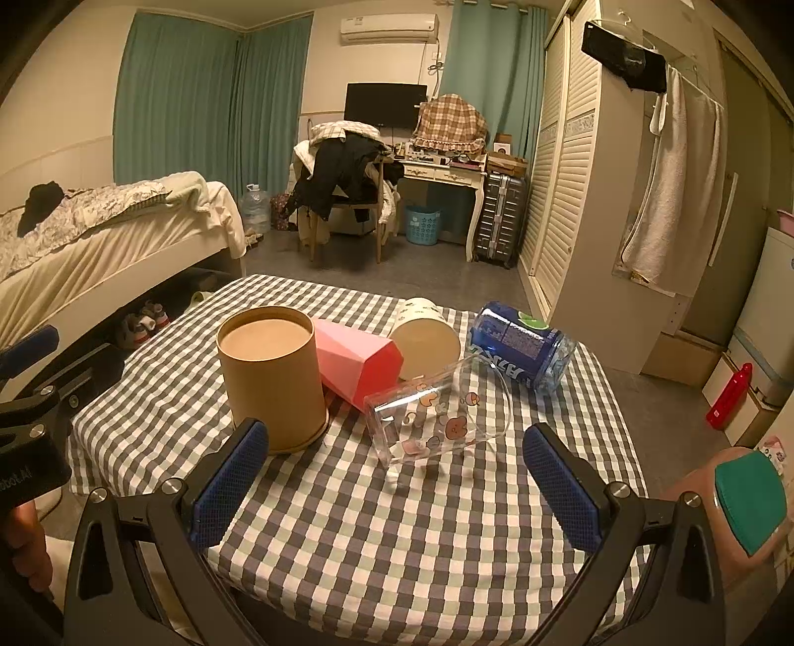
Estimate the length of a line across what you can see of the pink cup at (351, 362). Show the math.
Physical size ≈ 5.9 cm
Endpoints: (340, 398), (361, 331)
Apparent size = √((361 − 340)² + (398 − 331)²) = 70 px
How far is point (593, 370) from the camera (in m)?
0.35
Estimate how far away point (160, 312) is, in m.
1.09
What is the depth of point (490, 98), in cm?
192.2
